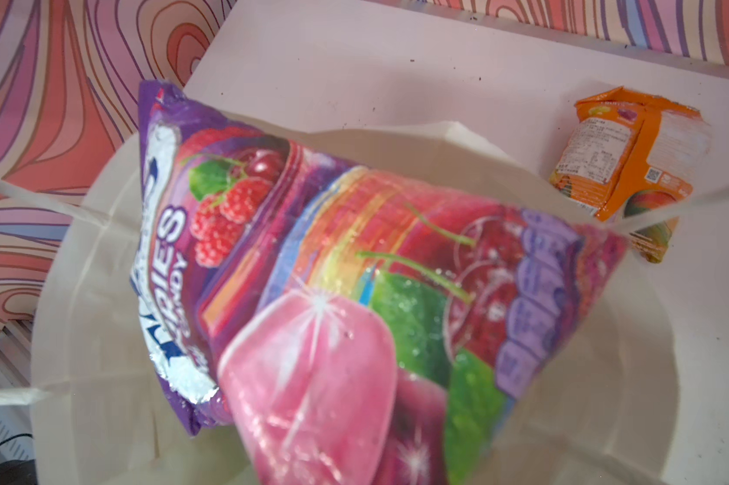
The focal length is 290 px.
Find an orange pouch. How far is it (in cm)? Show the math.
Position in the image: (640, 141)
Opposite edges: (609, 220), (653, 96)
Size in the image = √((653 - 609)² + (220 - 96)²) = 132 px
Actual size ≈ 13.2 cm
Depth = focal length · actual size / size in the image = 290 · 13.2 / 132 = 29.0 cm
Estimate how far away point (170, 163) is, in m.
0.09
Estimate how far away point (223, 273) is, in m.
0.07
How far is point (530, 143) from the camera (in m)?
0.36
